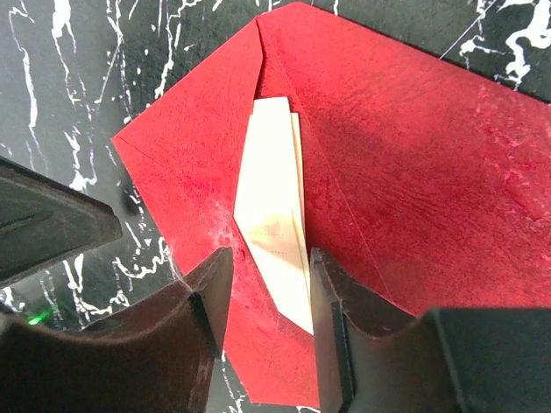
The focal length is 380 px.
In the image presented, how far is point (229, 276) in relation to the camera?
0.460 ft

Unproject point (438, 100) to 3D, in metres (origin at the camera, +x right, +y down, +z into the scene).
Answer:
(0.047, -0.031, 0.107)

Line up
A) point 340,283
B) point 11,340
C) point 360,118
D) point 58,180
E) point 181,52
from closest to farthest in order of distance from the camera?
point 11,340, point 340,283, point 360,118, point 181,52, point 58,180

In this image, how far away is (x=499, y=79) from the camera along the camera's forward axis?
9.7 centimetres

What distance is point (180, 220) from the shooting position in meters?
0.19

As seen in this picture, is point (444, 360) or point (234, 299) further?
point (234, 299)

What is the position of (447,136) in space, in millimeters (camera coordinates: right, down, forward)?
(50, -21, 110)

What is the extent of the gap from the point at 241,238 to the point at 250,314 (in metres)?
0.04

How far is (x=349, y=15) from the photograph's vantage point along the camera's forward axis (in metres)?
0.11

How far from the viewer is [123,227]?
0.23 meters

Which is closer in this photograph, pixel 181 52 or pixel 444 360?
pixel 444 360

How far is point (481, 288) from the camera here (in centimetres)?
12.0

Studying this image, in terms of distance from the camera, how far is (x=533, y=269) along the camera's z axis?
0.358ft

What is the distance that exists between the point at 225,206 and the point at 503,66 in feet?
0.38

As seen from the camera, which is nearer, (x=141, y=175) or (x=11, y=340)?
(x=11, y=340)

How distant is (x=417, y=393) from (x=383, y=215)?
0.308ft

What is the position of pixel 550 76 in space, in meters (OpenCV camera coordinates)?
(0.068, -0.032, 0.091)

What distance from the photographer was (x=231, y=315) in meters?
0.20

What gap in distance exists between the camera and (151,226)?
0.21m

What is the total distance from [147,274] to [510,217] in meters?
0.20

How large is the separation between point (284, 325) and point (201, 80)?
0.12 m

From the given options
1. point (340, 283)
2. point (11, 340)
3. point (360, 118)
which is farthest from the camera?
point (360, 118)

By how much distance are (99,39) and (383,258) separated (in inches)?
6.17
